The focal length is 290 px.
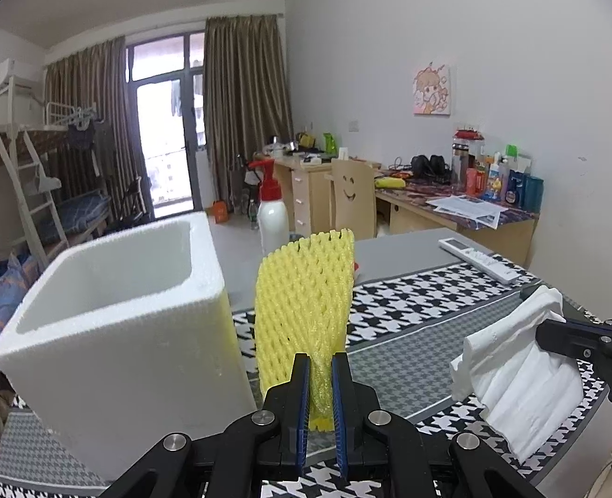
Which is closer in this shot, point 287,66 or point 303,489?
point 303,489

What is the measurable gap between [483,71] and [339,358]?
4.984 ft

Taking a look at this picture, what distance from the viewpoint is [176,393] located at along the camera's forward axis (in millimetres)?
136

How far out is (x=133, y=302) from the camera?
0.131 meters

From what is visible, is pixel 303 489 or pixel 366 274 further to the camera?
pixel 366 274

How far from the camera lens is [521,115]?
35.18 inches

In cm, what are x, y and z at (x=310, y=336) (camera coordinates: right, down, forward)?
(0.2, 4.0, 12.8)

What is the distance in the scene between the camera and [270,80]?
131.48 inches

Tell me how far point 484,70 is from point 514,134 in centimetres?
36.1

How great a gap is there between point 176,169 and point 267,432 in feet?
13.259

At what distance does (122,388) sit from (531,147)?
1.403 metres

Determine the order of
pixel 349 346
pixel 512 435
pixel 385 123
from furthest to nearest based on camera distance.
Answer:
pixel 385 123, pixel 349 346, pixel 512 435

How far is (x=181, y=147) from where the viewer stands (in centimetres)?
345.1

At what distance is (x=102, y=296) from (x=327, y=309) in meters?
0.246

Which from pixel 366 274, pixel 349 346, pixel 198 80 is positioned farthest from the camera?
pixel 198 80

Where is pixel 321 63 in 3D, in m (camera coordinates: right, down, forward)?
(0.133, -1.913, 2.509)

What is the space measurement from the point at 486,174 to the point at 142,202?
356.5 centimetres

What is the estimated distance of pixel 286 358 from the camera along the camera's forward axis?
0.411 ft

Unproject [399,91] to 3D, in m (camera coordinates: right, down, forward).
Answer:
(0.587, -1.052, 1.613)

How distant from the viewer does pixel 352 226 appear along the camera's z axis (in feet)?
4.436

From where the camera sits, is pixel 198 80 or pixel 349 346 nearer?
pixel 349 346

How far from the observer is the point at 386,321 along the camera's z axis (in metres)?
0.361

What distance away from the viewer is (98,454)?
12.8cm
